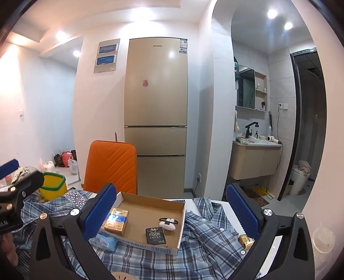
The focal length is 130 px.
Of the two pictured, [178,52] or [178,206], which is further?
[178,52]

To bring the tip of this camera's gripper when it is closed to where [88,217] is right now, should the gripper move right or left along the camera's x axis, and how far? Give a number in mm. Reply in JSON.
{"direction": "left", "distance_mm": 52}

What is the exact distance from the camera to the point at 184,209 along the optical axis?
37.1 centimetres

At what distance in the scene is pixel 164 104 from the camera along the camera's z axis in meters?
1.01

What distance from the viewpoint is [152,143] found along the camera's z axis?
1.07 meters

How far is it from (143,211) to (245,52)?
7.390ft

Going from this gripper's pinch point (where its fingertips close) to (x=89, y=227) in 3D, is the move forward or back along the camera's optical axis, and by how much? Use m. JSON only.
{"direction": "back", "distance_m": 0.072}

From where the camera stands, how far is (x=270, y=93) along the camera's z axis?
5.024 feet

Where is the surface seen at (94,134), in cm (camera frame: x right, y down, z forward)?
(-100.6, -13.6, 149.2)

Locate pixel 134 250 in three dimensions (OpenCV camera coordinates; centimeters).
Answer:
(-9.5, 26.9, 24.9)

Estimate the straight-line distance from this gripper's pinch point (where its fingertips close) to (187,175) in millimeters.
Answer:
1655

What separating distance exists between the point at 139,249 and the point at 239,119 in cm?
177.9

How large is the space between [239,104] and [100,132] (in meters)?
1.83

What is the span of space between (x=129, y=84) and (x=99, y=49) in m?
1.06

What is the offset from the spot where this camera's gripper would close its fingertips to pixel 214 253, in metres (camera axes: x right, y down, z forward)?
(0.100, 0.219, 0.094)

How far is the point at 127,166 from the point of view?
645mm

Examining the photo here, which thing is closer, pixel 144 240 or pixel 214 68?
pixel 144 240

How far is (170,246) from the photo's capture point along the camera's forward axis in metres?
0.27

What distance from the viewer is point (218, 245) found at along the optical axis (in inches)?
9.33

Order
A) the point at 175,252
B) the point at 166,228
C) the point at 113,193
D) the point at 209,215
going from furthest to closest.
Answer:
the point at 209,215
the point at 166,228
the point at 175,252
the point at 113,193

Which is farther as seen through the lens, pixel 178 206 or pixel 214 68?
pixel 214 68

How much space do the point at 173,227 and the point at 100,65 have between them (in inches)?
72.47

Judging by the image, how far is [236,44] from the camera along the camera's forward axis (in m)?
1.36

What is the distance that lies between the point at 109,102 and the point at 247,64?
197.2cm

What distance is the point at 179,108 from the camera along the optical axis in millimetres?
1024

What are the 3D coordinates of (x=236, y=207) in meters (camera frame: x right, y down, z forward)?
(0.049, 0.047, 0.084)

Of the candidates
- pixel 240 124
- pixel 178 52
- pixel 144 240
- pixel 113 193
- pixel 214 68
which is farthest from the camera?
pixel 240 124
